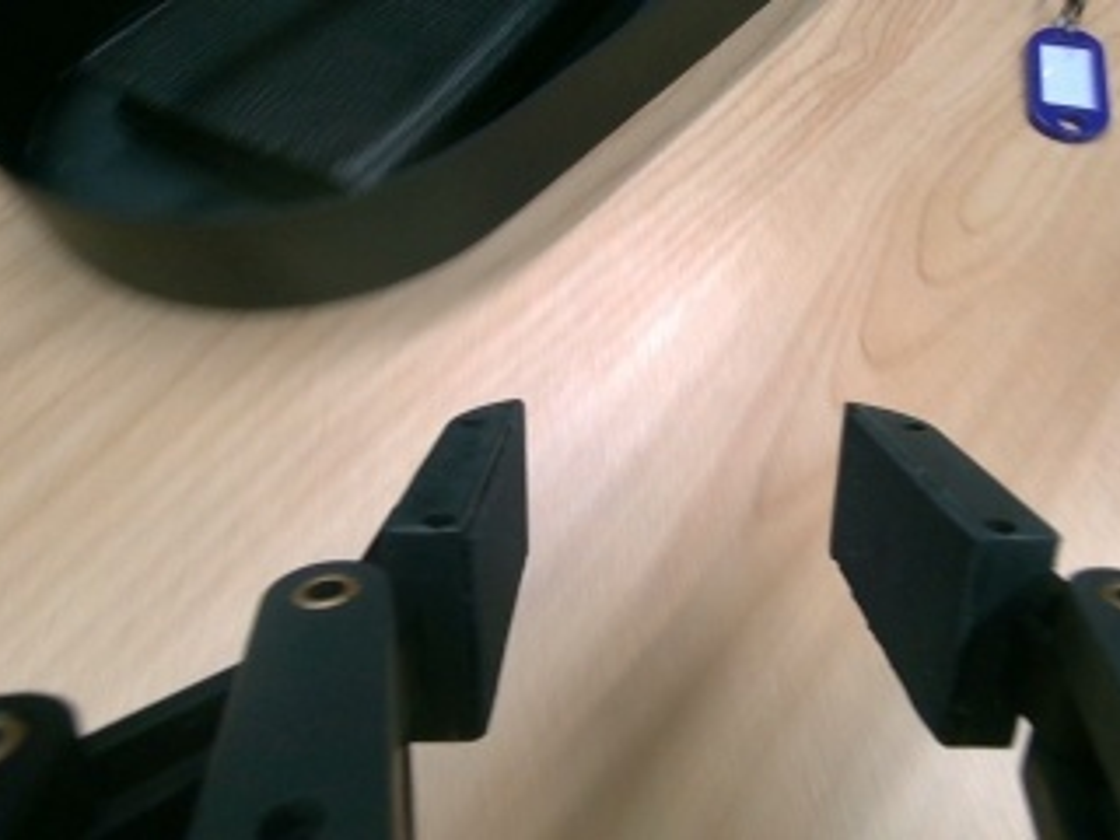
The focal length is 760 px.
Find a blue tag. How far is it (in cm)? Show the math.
Location: (1065, 54)
Edges: (1031, 87), (1104, 80)
Size in pixels = √((1104 - 1031)² + (87 - 80)²) = 73 px
Real size ≈ 2.2 cm
Distance = focal length × real size / size in pixels = 760 × 2.2 / 73 = 22.9 cm
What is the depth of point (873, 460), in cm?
9.1
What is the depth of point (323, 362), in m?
0.173
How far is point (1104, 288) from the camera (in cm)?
18.2
